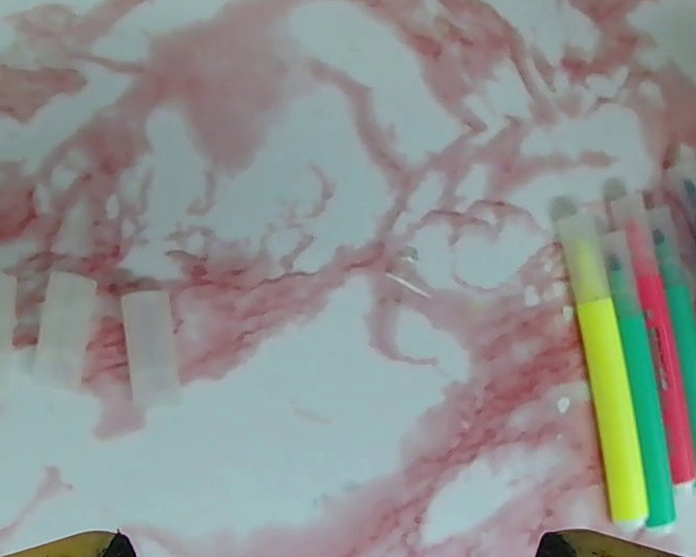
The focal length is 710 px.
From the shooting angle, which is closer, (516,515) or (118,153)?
(118,153)

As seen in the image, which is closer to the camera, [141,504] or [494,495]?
[141,504]

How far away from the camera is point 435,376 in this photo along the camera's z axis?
0.835 ft

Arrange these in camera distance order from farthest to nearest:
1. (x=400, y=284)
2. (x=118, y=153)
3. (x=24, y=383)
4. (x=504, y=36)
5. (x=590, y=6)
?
(x=590, y=6)
(x=504, y=36)
(x=400, y=284)
(x=118, y=153)
(x=24, y=383)

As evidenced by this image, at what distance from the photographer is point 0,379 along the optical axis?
0.668 feet

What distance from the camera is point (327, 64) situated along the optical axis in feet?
0.847

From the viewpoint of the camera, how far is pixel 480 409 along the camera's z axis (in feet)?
0.848

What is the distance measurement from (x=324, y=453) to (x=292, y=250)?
6.9cm

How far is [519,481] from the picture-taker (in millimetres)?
260

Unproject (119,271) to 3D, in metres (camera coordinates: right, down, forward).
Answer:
(-0.073, -0.001, 0.222)

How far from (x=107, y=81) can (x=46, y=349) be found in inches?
3.64

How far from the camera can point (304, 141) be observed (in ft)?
0.821

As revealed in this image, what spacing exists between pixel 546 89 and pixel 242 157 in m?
0.138

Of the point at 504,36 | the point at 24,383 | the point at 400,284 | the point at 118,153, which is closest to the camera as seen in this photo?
the point at 24,383

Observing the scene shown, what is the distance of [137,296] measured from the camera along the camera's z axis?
21.5 centimetres

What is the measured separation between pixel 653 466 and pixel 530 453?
0.057m

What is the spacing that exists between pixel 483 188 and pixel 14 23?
0.611ft

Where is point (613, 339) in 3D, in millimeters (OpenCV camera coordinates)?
(105, 25, 269)

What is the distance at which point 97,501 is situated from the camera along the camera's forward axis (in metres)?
0.208

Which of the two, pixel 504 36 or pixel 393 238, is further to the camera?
pixel 504 36

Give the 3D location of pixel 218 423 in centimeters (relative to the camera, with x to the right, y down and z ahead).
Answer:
(-4.1, 4.7, 22.6)

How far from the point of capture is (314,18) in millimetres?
260

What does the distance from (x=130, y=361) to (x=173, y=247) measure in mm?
40
